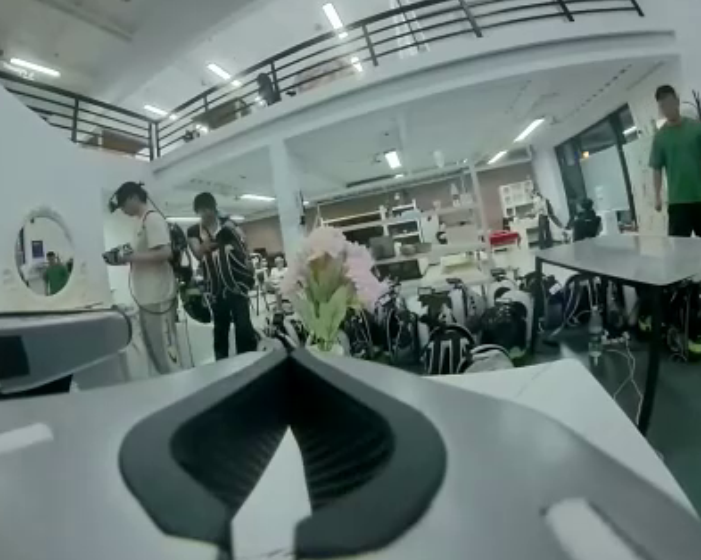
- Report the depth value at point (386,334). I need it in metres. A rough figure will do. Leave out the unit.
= 2.1
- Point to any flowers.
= (320,273)
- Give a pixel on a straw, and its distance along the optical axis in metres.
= Can't see any straw
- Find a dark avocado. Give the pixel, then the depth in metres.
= Not in view
